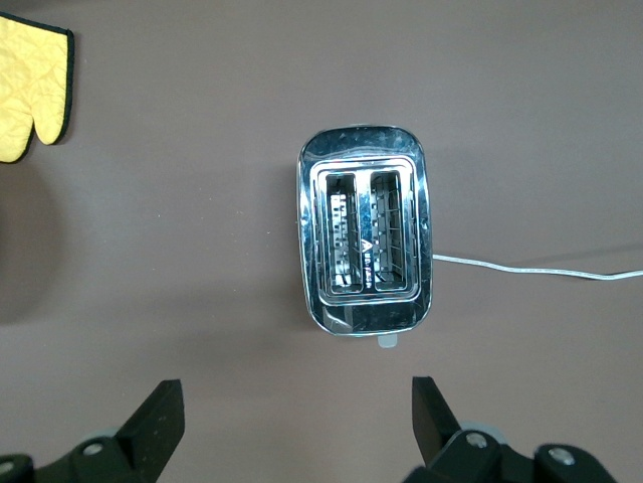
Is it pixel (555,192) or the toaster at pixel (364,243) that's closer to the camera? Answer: the toaster at pixel (364,243)
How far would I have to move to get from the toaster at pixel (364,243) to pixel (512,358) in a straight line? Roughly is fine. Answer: 38 cm
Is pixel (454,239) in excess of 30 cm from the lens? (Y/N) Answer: Y
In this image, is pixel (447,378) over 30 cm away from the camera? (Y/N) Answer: Y
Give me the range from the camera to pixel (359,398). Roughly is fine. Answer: 65 cm
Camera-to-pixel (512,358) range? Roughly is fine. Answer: 64 cm
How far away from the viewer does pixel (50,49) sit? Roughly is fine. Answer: 61 cm
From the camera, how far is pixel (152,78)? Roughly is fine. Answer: 62 cm
